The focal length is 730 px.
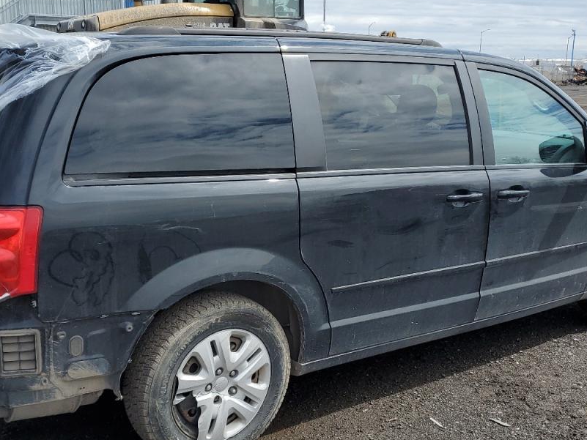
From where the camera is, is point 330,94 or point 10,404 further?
point 330,94

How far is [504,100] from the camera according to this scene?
14.6 ft

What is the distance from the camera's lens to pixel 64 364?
2909 mm

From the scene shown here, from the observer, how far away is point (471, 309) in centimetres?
421

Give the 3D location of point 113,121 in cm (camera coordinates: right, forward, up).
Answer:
(-75, 300, 41)

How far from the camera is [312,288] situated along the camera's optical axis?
11.4 feet

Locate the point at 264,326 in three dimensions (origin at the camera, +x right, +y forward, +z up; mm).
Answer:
(-132, 3350, -494)

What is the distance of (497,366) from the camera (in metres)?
4.57

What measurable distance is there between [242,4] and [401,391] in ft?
24.5

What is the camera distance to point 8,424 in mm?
3728

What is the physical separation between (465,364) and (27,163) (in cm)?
300

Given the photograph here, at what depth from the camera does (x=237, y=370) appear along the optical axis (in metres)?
3.32

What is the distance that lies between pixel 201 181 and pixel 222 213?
0.17 meters

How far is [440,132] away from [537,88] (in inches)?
41.1

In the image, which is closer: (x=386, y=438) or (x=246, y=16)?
(x=386, y=438)

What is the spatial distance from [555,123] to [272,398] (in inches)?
104

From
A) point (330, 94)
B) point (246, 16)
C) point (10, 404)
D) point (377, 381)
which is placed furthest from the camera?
point (246, 16)

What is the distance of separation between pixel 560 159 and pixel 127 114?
2.89m

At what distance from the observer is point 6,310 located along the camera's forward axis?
2788 millimetres

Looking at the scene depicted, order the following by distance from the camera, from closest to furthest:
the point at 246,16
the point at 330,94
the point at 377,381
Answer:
the point at 330,94 < the point at 377,381 < the point at 246,16

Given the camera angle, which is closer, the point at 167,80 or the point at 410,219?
the point at 167,80

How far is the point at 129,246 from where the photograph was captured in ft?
9.66

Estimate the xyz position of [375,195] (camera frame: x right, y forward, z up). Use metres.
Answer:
(0.41, 3.64, 0.12)
